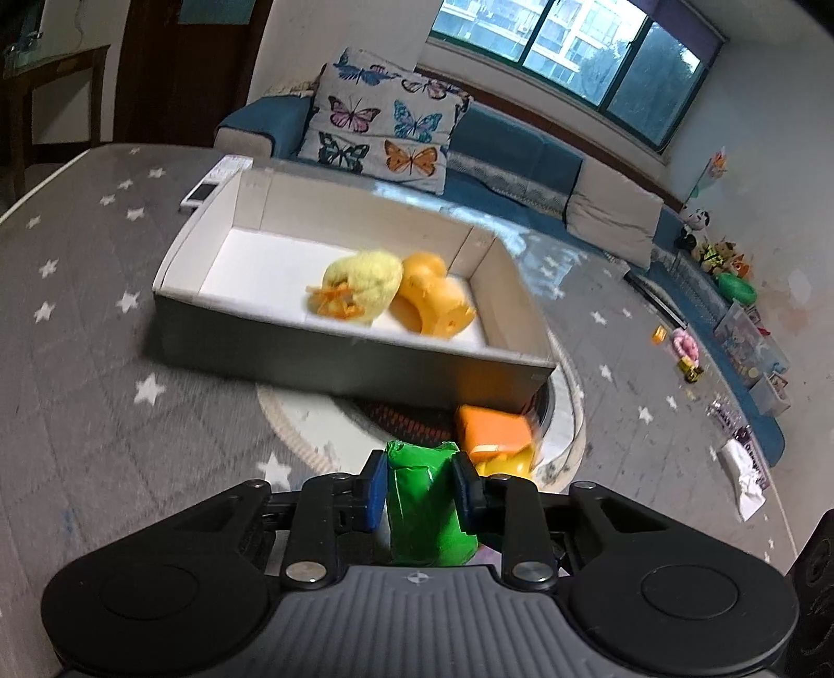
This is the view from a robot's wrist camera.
When grasped by the same hand, would the cardboard box @ 235,274 stick out less far from the fingers than the yellow toy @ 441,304?
Answer:
no
Is less or more of the cardboard box @ 235,274 found on the photo's left half than on its right half?
Answer:
more
Is the right half of the image free of the part of the cardboard box @ 235,274?
Answer:
yes
